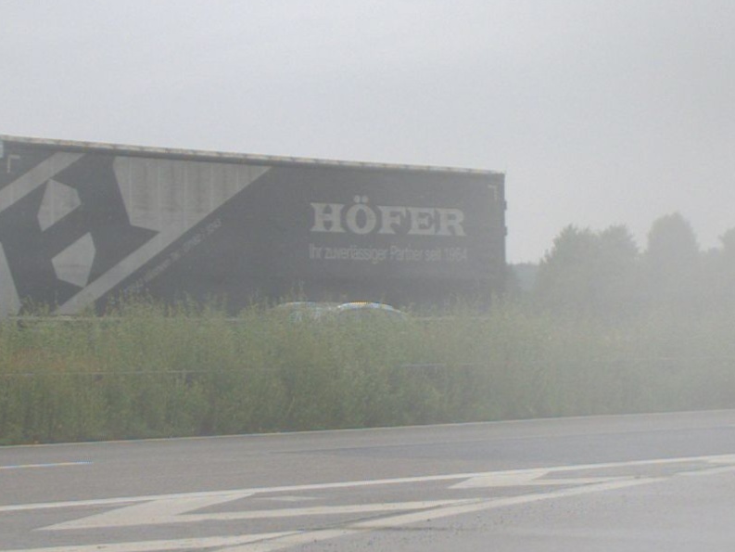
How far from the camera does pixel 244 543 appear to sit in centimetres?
1883

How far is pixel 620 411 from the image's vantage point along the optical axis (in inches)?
1719

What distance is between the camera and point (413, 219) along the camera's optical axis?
53952 millimetres

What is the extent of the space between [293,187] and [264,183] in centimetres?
102

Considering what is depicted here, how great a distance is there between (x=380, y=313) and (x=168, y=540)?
76.0 ft

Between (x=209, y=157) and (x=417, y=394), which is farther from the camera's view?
(x=209, y=157)

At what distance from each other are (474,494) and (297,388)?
13803 mm

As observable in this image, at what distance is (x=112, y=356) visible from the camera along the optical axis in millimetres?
35938

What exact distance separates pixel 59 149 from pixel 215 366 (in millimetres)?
10707

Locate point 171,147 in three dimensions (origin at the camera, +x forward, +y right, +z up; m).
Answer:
(48.69, -2.99, 1.96)

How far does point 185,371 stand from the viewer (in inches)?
1439

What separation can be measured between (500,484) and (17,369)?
10.5 meters

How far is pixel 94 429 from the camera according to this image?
114 ft

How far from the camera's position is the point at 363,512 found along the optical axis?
2166cm

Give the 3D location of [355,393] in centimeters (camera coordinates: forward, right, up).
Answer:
(3881, -15, -143)

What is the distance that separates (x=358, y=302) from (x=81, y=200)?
6467mm

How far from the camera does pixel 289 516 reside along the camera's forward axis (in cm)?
2122

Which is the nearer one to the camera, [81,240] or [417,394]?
[417,394]

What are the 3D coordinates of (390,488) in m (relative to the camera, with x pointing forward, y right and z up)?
(24.85, 0.18, -1.65)

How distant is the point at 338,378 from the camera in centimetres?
3835
